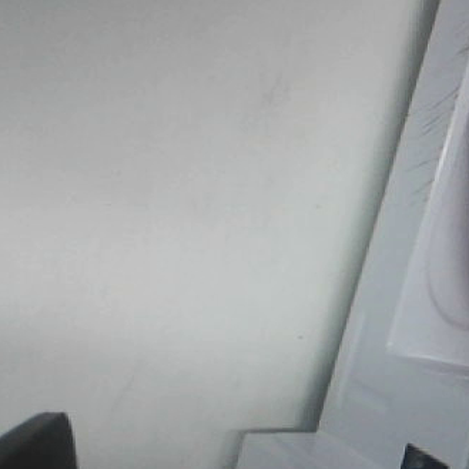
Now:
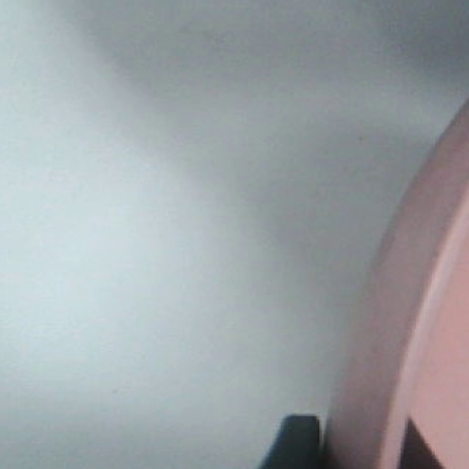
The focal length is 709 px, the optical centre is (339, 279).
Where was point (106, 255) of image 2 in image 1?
out of view
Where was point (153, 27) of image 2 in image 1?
out of view
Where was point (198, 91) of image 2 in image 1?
out of view
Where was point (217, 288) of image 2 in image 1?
out of view
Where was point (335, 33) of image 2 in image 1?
out of view
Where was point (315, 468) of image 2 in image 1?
on the gripper
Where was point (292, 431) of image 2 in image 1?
on the gripper
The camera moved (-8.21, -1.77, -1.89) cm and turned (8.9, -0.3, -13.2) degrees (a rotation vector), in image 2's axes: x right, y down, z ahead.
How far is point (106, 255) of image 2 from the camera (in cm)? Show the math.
In image 1: out of view, so can't triangulate
Estimated depth ≈ 22.1 cm
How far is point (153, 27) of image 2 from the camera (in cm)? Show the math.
In image 1: out of view, so can't triangulate
Estimated depth ≈ 21.7 cm
